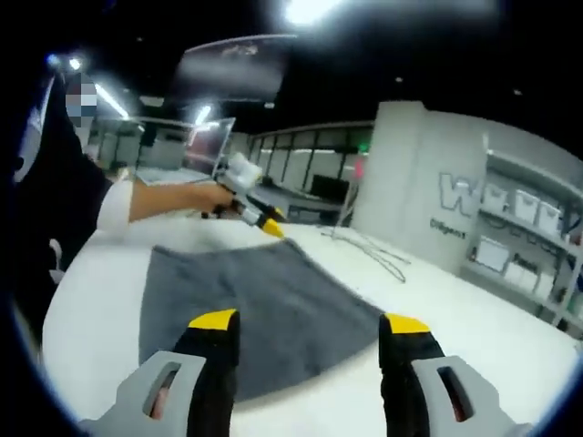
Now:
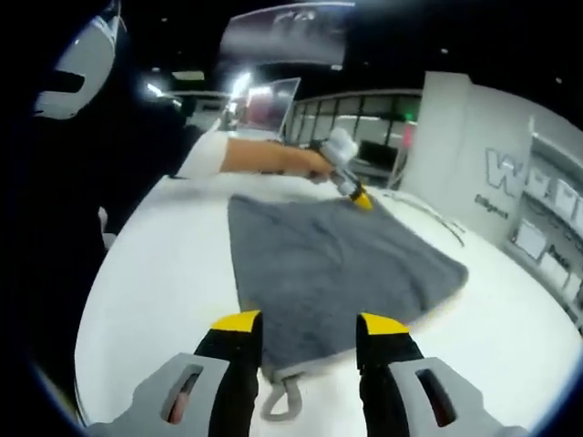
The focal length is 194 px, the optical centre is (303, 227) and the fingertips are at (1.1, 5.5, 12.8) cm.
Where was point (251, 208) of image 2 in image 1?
[168, 261]
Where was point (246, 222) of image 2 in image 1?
[158, 277]
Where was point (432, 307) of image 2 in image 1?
[328, 367]
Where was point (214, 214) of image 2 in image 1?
[136, 267]
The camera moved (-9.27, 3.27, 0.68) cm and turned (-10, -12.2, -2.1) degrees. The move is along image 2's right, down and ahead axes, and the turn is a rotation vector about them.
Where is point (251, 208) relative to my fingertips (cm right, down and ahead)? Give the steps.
In image 1: (168, 261)
Lens distortion: too large to triangulate
Depth ≈ 34.4 cm
Right of the camera ≈ -9.3 cm
Down from the camera ≈ -3.5 cm
From the fingertips = (right, down, depth) - fingertips = (-9.3, -3.5, 34.4) - (1.1, 5.5, 12.8) = (-10.4, -9.0, 21.6) cm
Between the fingers? no
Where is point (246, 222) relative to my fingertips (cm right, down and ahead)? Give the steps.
In image 1: (158, 277)
Lens distortion: too large to triangulate
Depth ≈ 30.2 cm
Right of the camera ≈ -9.1 cm
Down from the camera ≈ -0.7 cm
From the fingertips = (right, down, depth) - fingertips = (-9.1, -0.7, 30.2) - (1.1, 5.5, 12.8) = (-10.2, -6.2, 17.4) cm
Between the fingers? no
